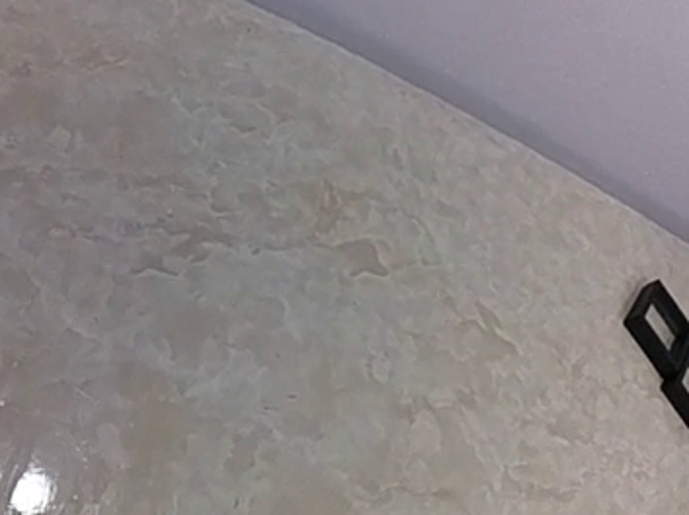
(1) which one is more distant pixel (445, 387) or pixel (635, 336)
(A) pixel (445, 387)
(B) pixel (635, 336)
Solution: B
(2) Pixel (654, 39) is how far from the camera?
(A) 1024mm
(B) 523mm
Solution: B
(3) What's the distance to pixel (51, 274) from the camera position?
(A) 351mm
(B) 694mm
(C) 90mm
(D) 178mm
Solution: A
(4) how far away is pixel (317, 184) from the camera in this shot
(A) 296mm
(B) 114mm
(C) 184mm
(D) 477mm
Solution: D
